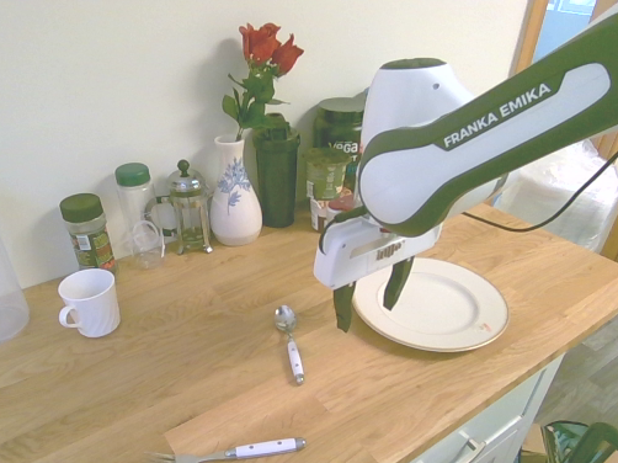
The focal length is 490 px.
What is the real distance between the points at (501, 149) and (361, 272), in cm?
27.8
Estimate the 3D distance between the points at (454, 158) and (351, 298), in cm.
29.2
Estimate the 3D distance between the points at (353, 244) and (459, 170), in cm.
20.6
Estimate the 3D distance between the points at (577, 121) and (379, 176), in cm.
15.3
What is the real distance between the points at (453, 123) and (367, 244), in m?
0.235
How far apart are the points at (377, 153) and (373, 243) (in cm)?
18.8
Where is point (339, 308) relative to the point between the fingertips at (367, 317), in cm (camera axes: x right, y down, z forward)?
-4.7, -1.4, -4.2
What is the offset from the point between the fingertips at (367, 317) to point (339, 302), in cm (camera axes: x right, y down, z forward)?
-4.8, -2.2, -5.1
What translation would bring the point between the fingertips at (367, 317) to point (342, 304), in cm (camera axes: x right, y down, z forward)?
-4.4, -1.9, -5.7
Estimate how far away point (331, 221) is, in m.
0.560
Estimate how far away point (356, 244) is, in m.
0.582
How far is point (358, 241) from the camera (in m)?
0.582
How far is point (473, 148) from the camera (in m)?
0.370
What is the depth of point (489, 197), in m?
0.473
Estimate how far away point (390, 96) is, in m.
0.493
